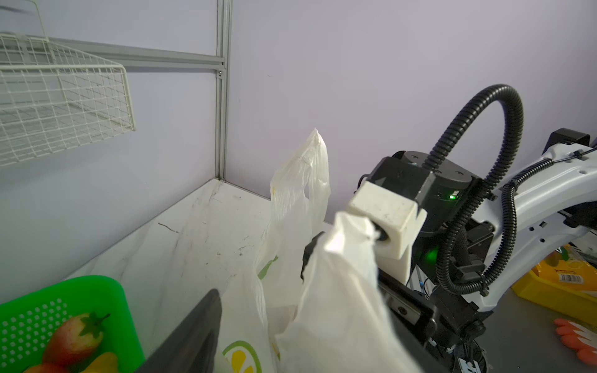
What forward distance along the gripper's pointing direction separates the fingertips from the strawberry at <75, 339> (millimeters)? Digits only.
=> 118
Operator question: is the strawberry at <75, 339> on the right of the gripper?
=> No
